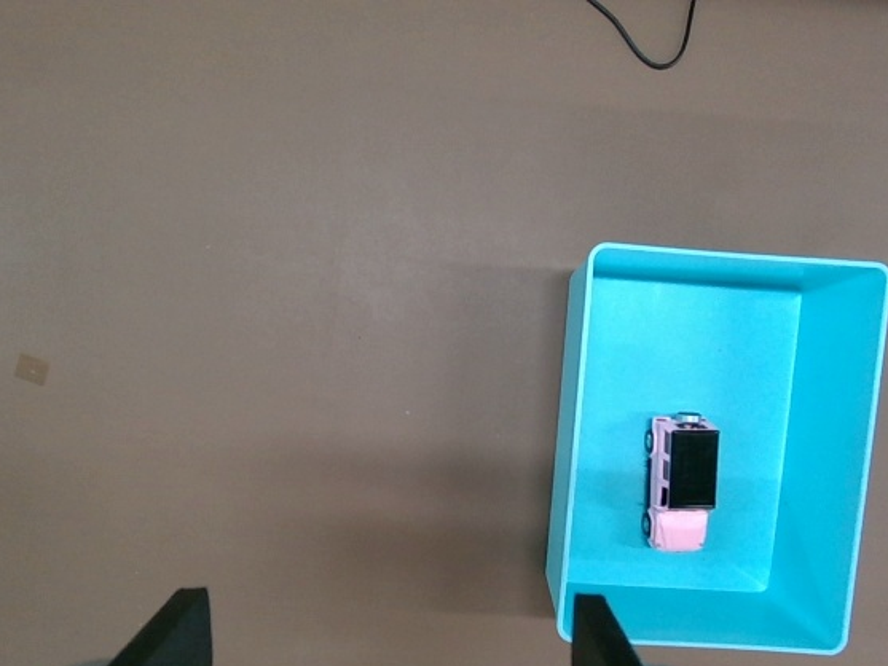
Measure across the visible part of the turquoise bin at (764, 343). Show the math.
True size ≈ 32.4 cm
Opposite edges: (700, 646), (732, 253)
Apparent size = √((732 - 700)² + (646 - 253)²) = 394 px
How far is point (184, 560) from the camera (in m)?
0.587
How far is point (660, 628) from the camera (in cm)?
52.7
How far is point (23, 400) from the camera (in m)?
0.573
